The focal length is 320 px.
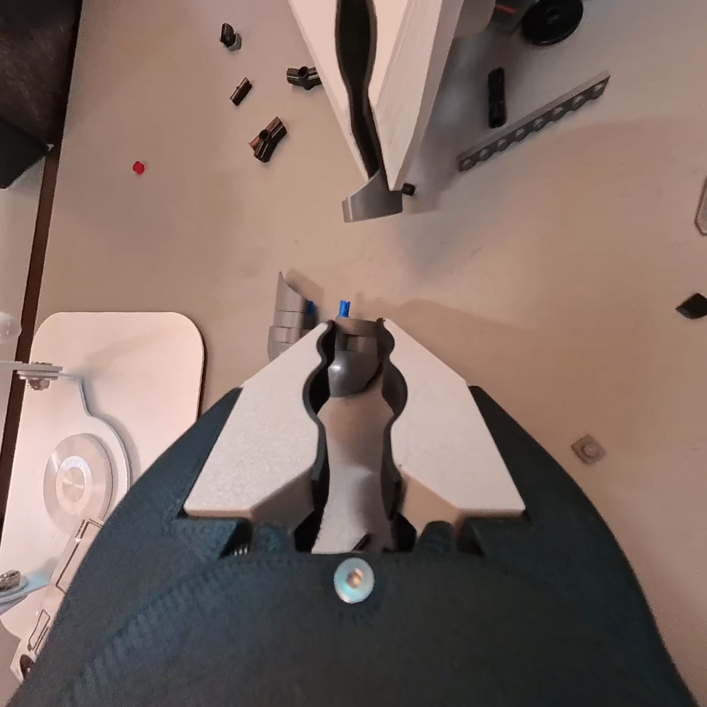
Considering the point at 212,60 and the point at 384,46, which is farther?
the point at 212,60

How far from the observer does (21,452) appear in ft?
0.793

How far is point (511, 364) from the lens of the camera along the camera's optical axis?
5.50 inches

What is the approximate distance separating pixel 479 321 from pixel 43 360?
0.308m

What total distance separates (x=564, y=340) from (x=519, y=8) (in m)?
0.157

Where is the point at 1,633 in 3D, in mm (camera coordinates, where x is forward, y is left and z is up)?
(235, 255, -203)

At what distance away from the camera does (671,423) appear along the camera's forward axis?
119mm

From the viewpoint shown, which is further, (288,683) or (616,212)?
(616,212)

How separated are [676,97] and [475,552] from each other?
0.190m

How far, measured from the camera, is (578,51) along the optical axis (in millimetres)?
144

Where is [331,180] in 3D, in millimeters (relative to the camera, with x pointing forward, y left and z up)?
(181, 12, 97)

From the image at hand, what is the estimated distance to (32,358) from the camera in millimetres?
250

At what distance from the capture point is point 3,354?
0.271 metres

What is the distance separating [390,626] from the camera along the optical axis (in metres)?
0.044

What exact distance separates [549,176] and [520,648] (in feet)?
0.551

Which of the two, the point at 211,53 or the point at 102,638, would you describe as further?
the point at 211,53

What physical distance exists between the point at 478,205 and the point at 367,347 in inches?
3.37

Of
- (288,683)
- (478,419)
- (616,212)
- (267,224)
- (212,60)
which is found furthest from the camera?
(212,60)

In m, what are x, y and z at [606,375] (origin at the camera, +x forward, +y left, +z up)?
(0.127, -0.102, -0.009)

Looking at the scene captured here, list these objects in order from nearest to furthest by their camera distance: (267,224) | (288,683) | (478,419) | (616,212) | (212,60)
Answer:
(288,683)
(478,419)
(616,212)
(267,224)
(212,60)

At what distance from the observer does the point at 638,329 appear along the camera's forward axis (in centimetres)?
12.6

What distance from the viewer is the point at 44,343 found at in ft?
0.810
